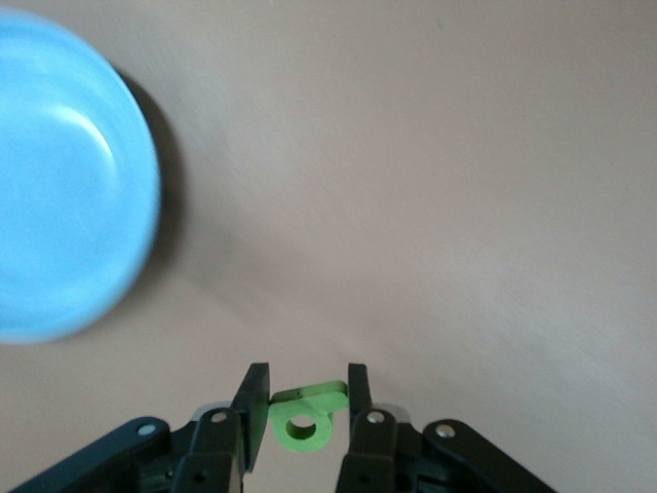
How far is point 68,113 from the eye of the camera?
0.845ft

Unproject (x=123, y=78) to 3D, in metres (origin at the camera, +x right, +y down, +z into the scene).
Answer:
(-0.137, -0.114, 0.260)

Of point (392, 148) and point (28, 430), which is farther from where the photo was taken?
point (28, 430)

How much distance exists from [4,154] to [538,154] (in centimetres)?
34.7

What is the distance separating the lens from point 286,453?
10.65 inches

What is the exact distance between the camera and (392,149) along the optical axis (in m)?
0.255

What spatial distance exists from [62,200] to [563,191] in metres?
0.326

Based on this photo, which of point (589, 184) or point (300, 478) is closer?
point (589, 184)

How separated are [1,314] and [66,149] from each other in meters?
0.116

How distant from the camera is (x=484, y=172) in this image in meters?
0.254

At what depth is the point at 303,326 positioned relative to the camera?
265mm

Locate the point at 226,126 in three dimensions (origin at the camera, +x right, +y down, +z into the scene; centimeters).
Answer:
(-6.9, -8.1, 25.9)

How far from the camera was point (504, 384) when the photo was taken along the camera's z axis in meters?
0.261

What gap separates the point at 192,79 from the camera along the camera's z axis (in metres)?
0.258

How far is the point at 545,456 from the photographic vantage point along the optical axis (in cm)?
26.3

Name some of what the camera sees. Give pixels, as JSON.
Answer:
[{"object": "green letter", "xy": [304, 420]}]

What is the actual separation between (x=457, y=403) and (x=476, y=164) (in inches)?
6.17
